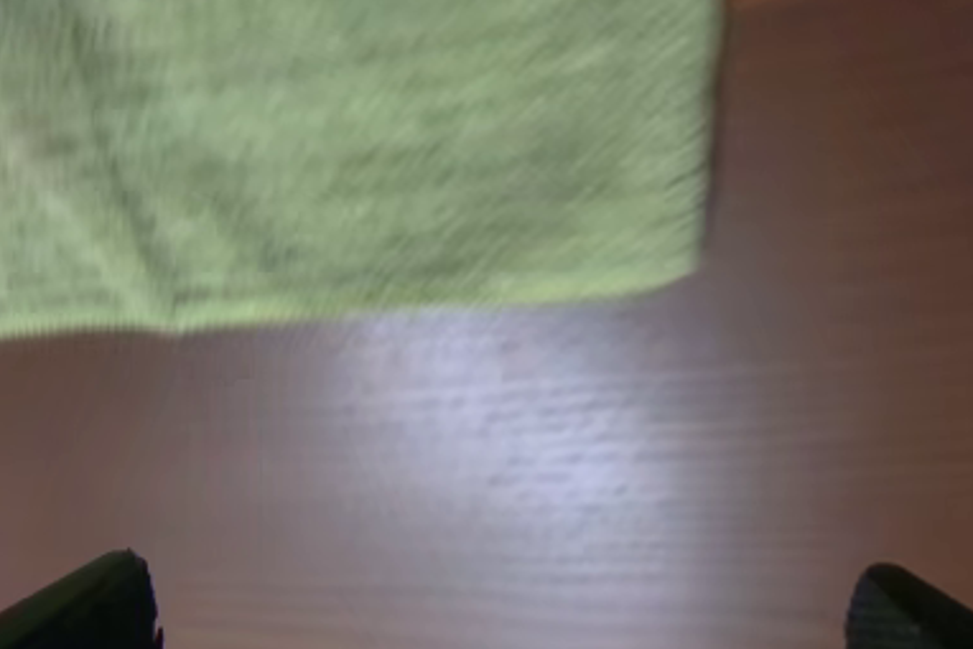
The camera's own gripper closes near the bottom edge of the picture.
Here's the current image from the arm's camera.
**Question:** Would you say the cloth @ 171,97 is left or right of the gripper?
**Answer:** Going by the photo, left.

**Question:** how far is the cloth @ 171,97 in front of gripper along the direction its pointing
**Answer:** Approx. 0.131 meters.

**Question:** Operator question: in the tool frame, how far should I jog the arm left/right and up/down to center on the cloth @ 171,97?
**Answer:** Shift 0.079 meters to the left and 0.037 meters up.

